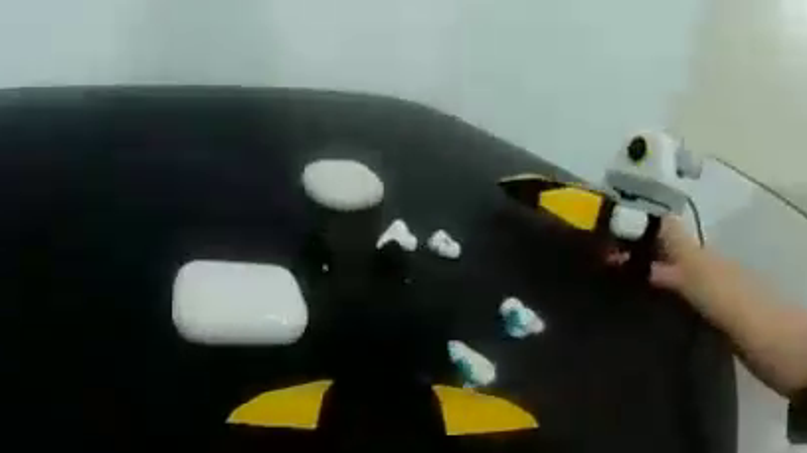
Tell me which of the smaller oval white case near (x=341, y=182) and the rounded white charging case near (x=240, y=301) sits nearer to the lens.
rounded white charging case
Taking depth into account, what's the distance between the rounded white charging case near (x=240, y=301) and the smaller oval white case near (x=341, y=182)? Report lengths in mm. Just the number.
149
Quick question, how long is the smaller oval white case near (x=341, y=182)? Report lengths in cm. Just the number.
6.2
